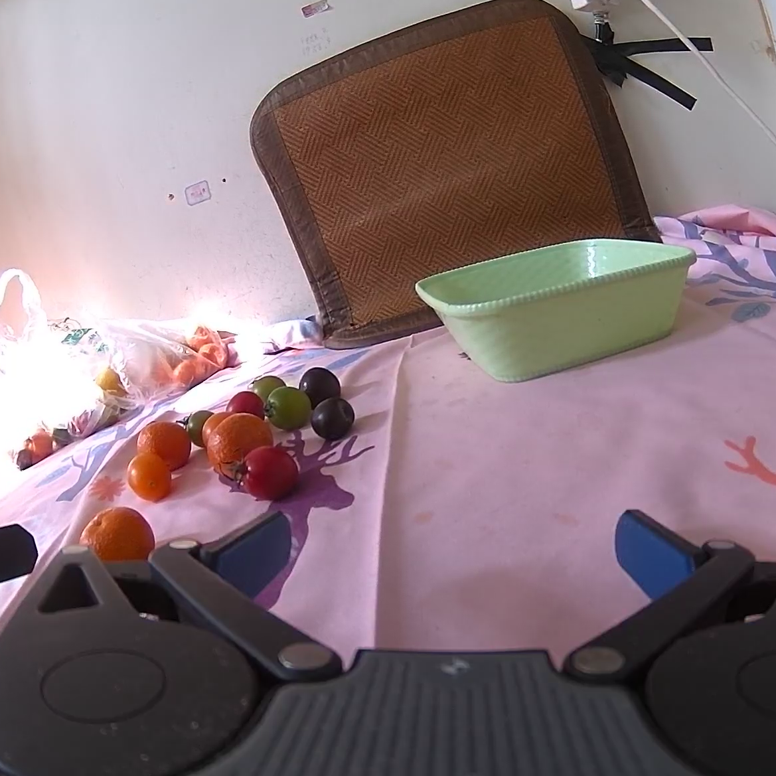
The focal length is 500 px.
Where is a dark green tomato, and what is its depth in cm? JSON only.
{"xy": [331, 419], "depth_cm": 25.5}
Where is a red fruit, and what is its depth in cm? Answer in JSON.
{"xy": [269, 473], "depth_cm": 21.3}
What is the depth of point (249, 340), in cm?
51.4
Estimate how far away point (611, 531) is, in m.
0.150
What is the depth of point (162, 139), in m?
0.433
